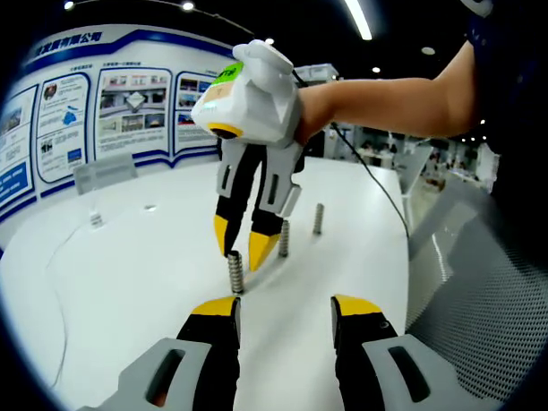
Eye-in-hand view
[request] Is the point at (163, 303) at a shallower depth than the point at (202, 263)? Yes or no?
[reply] yes
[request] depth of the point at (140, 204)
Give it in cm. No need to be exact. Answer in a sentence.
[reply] That's 47 cm.
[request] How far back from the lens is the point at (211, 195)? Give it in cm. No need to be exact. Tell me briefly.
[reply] 56 cm.
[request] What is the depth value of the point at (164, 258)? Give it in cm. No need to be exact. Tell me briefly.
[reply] About 26 cm.
